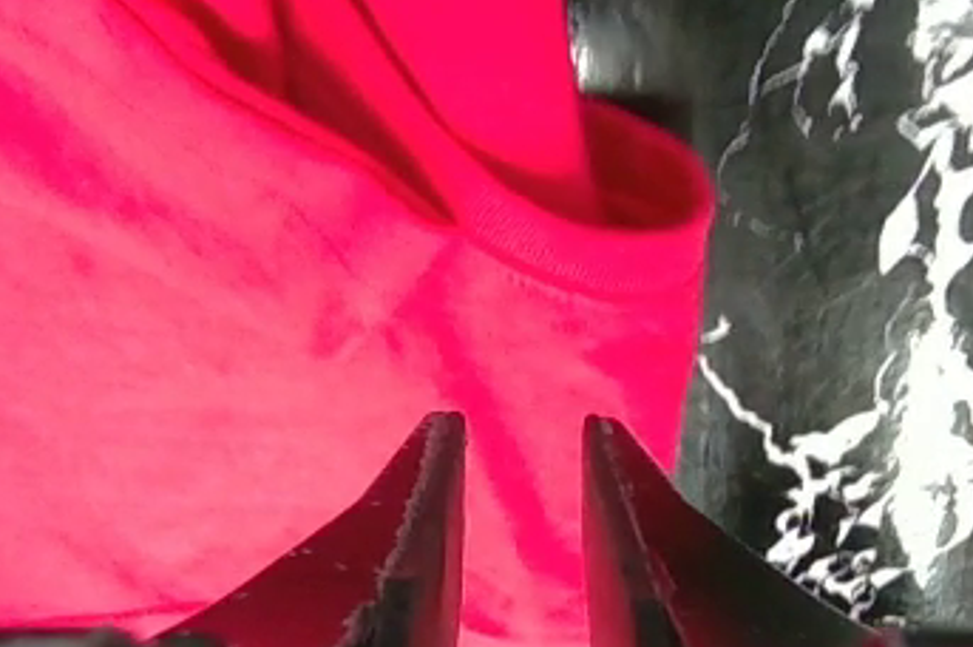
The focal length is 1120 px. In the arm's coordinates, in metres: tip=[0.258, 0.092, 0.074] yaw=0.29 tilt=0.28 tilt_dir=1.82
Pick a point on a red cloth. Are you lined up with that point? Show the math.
Red cloth: pixel (109, 143)
Going straight down, the gripper lands at: (518, 271)
Error right in the picture: about -0.069 m
Error up in the picture: about 0.017 m
Picture right, in the arm's axes = (cos(yaw), sin(yaw)) = (cos(0.29), sin(0.29)) = (0.958, 0.286)
Picture up, in the arm's axes = (-sin(yaw), cos(yaw)) = (-0.286, 0.958)
Move = error right * picture right + error up * picture up = -0.069 * (0.958, 0.286) + 0.017 * (-0.286, 0.958) = (-0.071, -0.003) m
New position = tip + move = (0.258, 0.092) + (-0.071, -0.003) = (0.187, 0.089) m
Length of the move = sqrt((-0.071)^2 + (-0.003)^2) = 0.071 m
Lined up (within 0.02 m)? 0.071 >= 0.02, so no
